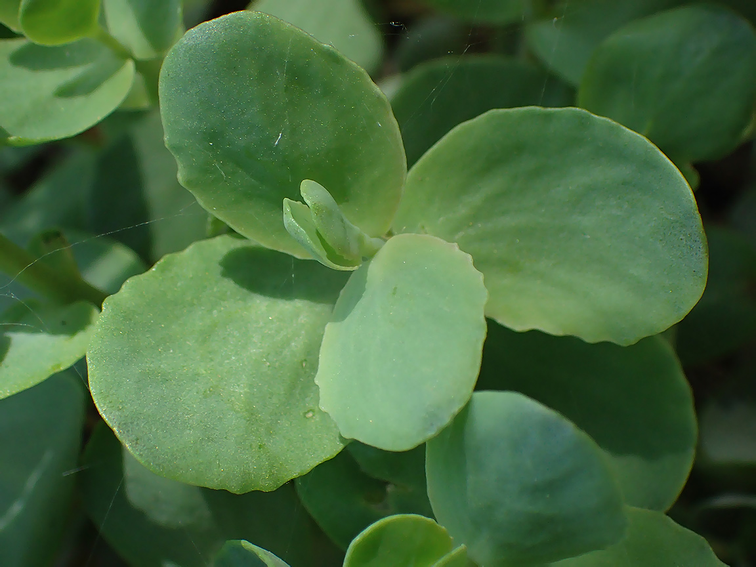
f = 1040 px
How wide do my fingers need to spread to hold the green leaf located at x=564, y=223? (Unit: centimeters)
2.2 cm
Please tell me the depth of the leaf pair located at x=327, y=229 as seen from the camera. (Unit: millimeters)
99 mm
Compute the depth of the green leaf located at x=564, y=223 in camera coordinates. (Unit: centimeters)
10.2 cm
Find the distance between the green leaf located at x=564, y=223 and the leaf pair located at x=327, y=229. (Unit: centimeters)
2.3 cm
